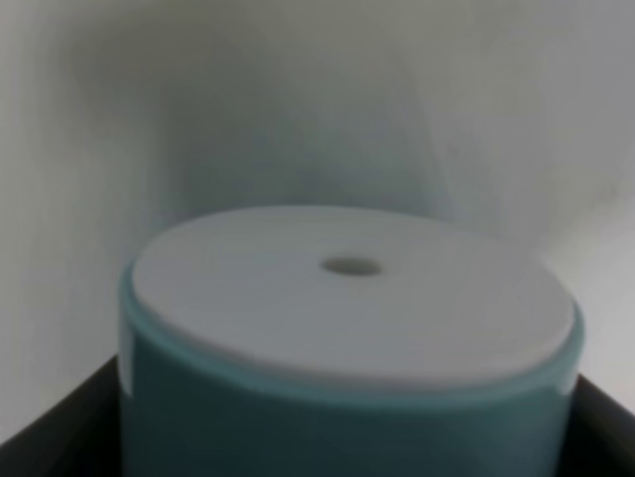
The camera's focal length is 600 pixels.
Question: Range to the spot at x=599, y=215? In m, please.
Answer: about 0.141 meters

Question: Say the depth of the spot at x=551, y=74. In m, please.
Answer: about 0.132 meters

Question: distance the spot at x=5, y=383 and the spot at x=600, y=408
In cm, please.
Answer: about 13.8 centimeters

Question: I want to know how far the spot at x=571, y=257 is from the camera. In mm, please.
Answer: about 144 millimeters

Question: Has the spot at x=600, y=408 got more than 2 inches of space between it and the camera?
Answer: yes

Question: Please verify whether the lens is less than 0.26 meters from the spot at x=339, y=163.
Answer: yes

